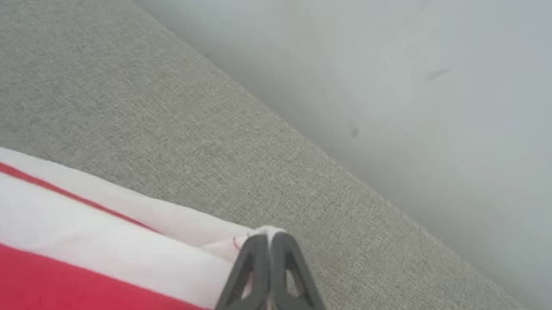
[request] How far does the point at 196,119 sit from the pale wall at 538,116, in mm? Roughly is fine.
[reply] around 218 millimeters
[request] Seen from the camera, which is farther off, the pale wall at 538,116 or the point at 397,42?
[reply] the point at 397,42
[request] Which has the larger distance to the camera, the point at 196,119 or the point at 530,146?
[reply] the point at 530,146
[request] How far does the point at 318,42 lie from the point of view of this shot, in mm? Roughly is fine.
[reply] around 351 millimeters
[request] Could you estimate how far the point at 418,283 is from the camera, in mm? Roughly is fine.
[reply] around 188 millimeters
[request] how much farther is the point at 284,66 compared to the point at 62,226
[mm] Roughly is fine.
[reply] around 244 millimeters
